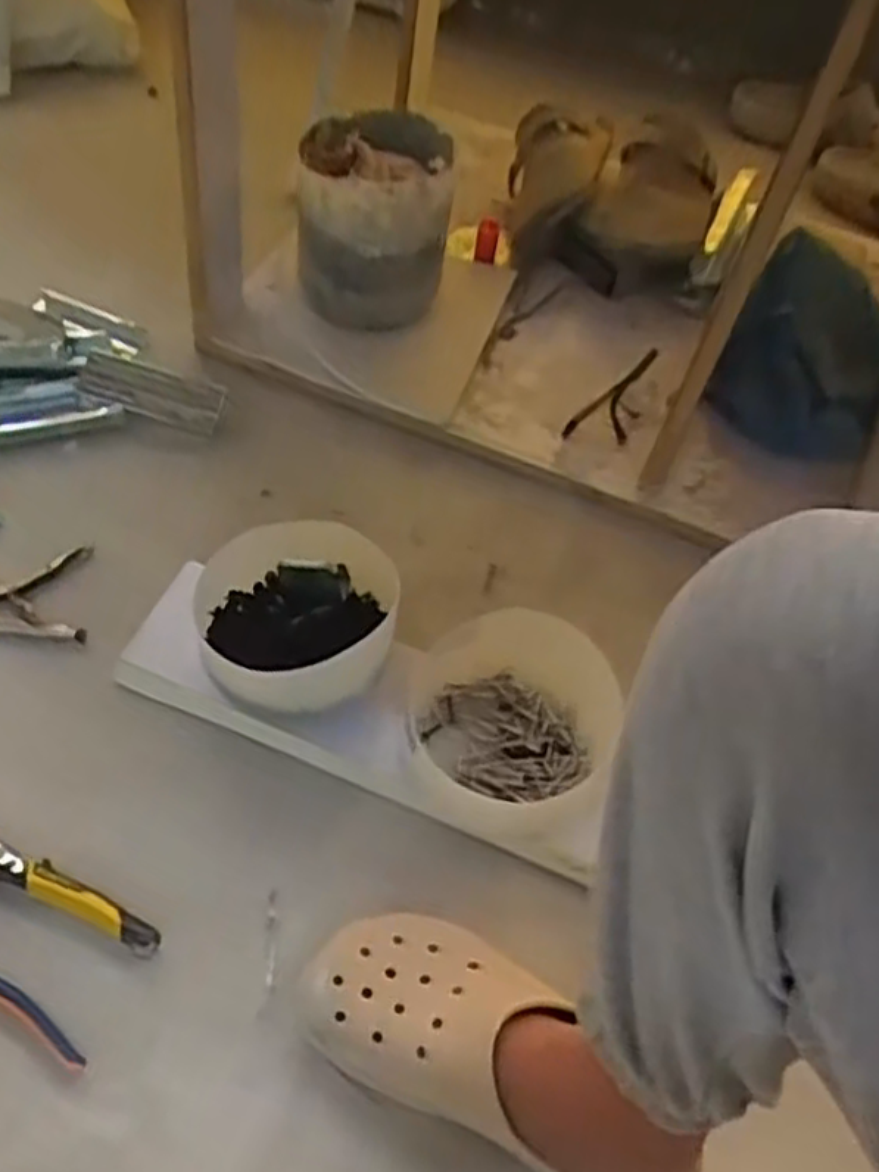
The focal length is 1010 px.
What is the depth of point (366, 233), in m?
0.938
